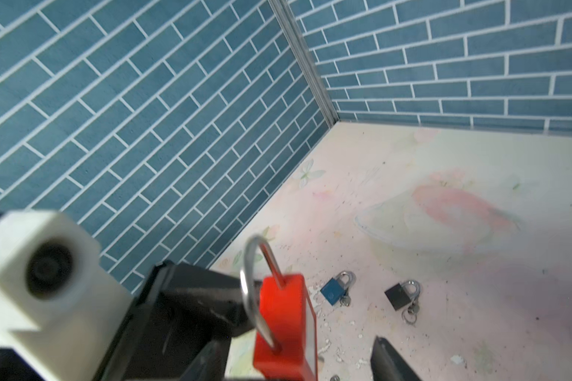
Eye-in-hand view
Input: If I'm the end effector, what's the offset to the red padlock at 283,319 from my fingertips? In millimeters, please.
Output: left: 3, up: 0 and forward: 14
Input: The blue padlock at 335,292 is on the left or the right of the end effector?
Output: right
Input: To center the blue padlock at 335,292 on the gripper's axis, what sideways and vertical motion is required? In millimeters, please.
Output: right: 81 and down: 245
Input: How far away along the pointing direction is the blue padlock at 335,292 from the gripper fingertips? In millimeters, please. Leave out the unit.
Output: 282
